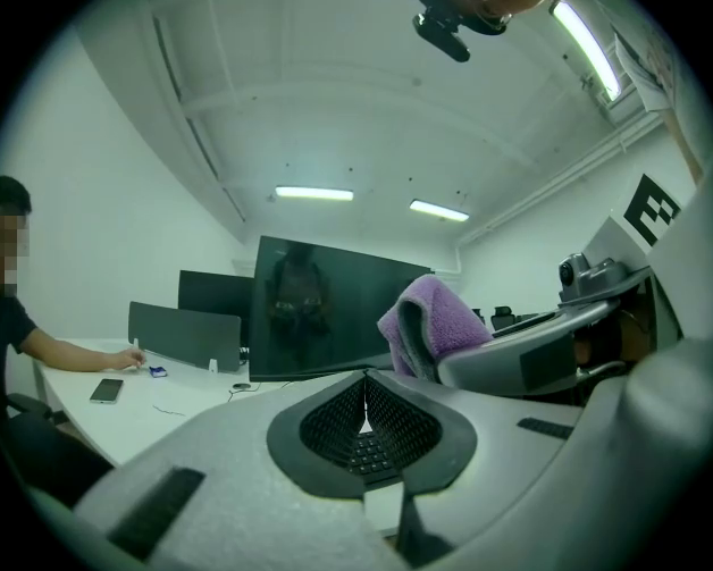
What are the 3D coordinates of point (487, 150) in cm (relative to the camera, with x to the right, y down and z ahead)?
(201.1, -209.4, 182.7)

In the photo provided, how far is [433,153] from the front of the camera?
214.6 cm

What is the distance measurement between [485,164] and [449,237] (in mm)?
2122

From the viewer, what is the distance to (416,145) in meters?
2.059

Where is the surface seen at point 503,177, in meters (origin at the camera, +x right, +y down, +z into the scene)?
(2.649, -1.962, 2.207)

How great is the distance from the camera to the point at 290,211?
141.75 inches

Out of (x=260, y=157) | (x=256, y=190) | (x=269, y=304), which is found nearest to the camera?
(x=269, y=304)

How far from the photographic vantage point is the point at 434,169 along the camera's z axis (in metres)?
2.431

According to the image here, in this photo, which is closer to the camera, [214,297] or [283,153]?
[214,297]

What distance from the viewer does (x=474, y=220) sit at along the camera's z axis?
340.5cm

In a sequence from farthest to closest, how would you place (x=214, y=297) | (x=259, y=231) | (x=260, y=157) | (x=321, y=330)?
(x=259, y=231) > (x=260, y=157) > (x=214, y=297) > (x=321, y=330)

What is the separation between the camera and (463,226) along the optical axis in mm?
3659

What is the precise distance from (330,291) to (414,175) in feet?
10.159

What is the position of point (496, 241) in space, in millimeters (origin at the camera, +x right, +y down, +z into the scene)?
(2908, -925, 2912)

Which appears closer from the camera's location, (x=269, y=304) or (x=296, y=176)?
(x=269, y=304)

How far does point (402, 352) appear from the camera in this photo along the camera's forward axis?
4.26 inches

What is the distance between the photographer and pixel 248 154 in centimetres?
215.8

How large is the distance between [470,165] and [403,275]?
3.079m

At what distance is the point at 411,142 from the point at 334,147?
115.3cm

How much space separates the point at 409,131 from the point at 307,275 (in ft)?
8.826

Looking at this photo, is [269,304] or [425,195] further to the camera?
[425,195]

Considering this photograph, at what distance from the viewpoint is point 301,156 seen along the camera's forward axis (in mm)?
2318

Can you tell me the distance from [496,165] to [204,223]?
4.921 metres
